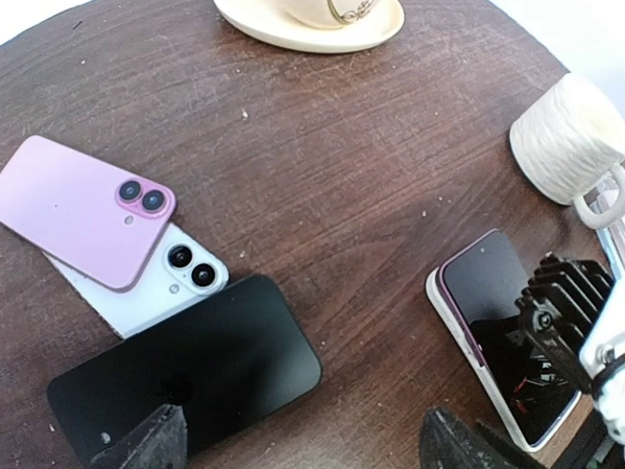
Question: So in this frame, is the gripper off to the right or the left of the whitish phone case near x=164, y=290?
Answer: right

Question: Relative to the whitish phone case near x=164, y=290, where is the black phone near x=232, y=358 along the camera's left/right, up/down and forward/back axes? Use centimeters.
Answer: right 4.1 centimetres, down 3.4 centimetres and back 1.2 centimetres

